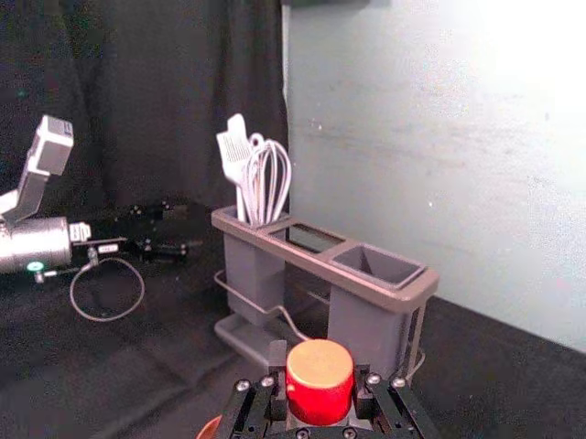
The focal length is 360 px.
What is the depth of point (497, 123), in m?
0.686
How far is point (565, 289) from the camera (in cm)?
69.1
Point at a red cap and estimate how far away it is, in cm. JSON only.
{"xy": [320, 366], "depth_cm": 13.5}
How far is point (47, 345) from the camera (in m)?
0.426
